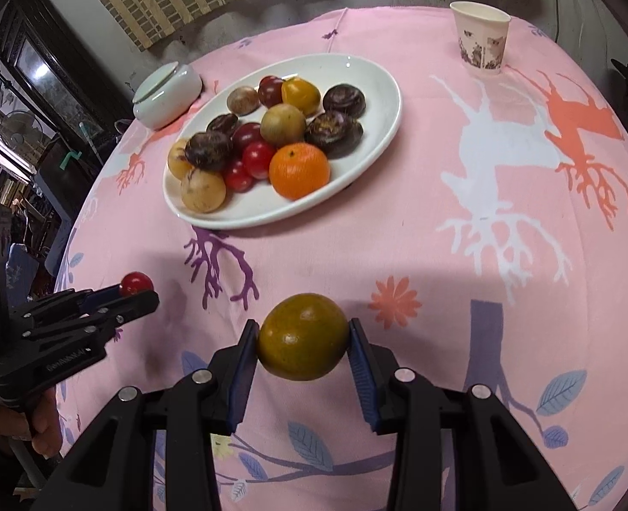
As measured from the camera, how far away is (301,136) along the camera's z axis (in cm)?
20.1

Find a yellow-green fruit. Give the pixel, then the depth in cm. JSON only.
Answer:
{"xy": [304, 336], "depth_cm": 9.8}

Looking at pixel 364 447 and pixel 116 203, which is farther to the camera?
pixel 116 203

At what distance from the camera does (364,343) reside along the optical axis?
3.75 inches

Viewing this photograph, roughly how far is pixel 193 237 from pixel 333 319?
0.188 meters

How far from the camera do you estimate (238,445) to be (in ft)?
0.494

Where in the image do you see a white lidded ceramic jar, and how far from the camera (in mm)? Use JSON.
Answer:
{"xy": [167, 95], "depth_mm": 325}

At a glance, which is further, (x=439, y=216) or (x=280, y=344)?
(x=439, y=216)

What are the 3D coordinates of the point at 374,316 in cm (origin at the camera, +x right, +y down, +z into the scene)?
(3.8, 3.8, 16.0)

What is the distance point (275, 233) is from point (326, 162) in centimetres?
6.8

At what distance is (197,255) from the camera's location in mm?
228

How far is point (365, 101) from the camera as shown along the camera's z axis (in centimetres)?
22.5

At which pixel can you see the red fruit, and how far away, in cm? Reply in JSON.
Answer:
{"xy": [136, 283], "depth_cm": 16.8}

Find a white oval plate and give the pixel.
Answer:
(239, 215)

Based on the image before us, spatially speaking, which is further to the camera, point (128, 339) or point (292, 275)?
point (128, 339)

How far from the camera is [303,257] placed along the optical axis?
19.1cm

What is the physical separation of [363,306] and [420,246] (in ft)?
0.181

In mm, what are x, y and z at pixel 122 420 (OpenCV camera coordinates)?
(-52, 45, 47)

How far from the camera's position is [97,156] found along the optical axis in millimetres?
1095

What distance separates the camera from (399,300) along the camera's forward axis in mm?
158

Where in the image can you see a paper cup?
(481, 38)

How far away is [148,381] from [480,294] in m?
0.282
